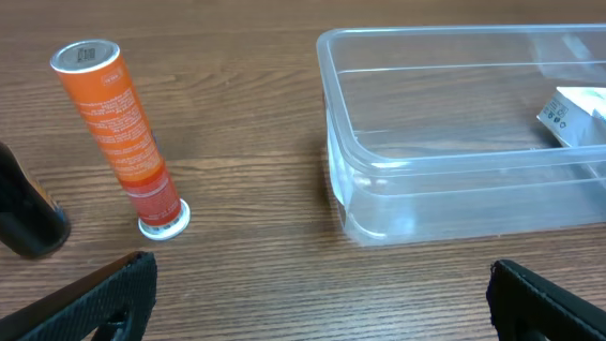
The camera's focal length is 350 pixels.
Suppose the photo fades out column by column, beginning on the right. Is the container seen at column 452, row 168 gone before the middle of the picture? yes
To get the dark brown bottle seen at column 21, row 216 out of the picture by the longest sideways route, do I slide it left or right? right
